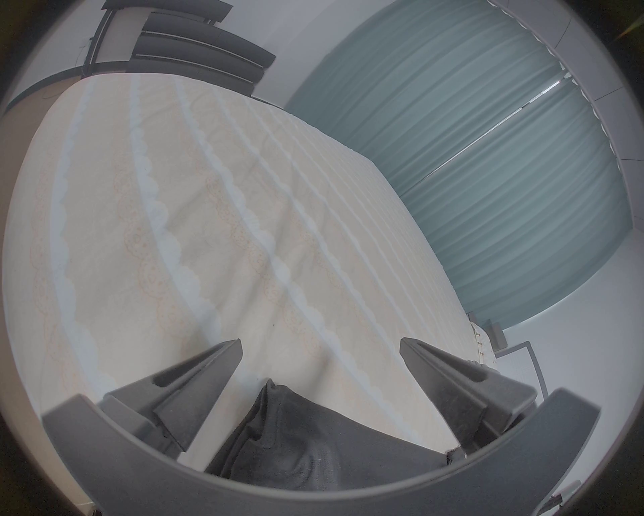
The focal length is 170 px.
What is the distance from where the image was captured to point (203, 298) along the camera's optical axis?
0.101 m

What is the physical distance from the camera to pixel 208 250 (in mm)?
118

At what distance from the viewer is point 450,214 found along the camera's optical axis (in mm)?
1245

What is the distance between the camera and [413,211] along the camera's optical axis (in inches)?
54.79

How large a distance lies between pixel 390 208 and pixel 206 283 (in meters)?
0.674

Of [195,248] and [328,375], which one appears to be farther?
[328,375]

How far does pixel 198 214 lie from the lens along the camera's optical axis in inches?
4.82

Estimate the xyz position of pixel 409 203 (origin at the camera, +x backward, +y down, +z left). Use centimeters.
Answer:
(-139.1, -48.5, -77.4)

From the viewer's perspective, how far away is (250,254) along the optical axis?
14.2cm

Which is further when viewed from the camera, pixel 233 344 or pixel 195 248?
pixel 195 248

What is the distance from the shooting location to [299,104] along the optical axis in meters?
1.654

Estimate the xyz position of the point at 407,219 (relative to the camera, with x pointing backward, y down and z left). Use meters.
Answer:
(-0.802, -0.193, -0.427)

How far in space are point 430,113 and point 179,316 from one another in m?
1.914

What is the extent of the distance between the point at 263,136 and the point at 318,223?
0.646 feet

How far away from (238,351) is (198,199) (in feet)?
0.418

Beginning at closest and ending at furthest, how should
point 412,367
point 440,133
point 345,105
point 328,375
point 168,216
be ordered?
1. point 412,367
2. point 168,216
3. point 328,375
4. point 440,133
5. point 345,105

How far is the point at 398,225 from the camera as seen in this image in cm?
58.5

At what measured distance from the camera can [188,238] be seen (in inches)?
4.31

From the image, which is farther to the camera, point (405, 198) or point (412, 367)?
point (405, 198)

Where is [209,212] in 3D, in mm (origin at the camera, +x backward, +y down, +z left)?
(-131, -39, 96)

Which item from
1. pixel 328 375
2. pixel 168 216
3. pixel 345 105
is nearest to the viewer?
pixel 168 216

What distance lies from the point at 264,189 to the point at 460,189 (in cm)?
163.0

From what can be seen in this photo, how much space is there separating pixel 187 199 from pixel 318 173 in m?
0.261
